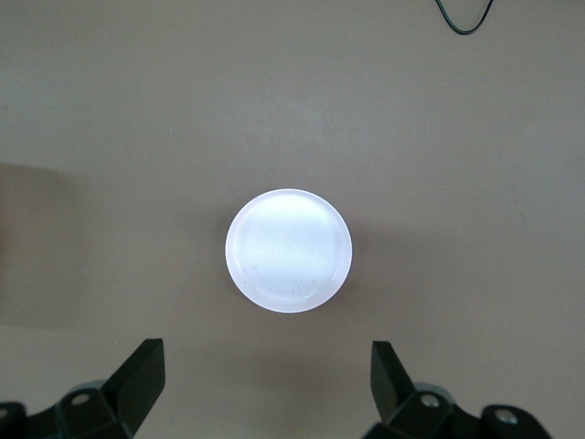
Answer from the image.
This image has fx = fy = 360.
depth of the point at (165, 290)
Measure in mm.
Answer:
554 mm
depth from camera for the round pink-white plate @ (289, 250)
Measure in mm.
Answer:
528 mm
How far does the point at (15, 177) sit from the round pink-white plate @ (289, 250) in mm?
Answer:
434 mm
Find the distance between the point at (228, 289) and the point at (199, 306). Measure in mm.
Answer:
55 mm
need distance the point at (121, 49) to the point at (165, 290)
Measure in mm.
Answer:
362 mm
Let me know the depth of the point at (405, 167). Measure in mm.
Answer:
513 mm
